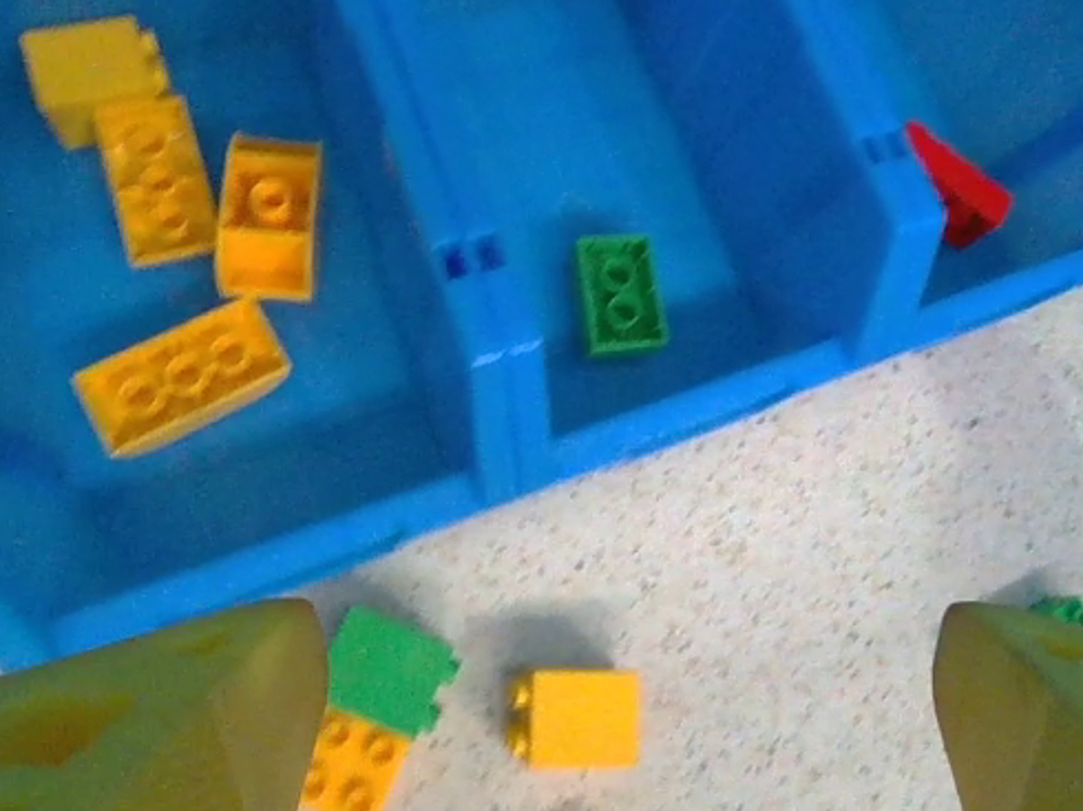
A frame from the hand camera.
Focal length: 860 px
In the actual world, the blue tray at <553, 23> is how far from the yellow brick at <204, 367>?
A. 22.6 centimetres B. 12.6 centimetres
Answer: A
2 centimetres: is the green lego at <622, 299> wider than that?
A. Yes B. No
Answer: A
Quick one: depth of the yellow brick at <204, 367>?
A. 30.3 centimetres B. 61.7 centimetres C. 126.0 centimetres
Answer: A
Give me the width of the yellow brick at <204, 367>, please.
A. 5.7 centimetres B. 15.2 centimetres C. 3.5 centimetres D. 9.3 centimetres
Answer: C
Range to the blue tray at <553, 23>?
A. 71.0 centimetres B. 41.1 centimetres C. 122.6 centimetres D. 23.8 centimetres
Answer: B
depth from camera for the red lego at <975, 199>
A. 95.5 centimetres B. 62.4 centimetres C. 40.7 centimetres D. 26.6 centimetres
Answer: C
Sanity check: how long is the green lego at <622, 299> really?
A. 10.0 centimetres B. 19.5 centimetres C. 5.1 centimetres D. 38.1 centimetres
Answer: C
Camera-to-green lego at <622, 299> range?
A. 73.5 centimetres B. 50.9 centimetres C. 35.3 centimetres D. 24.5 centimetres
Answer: C
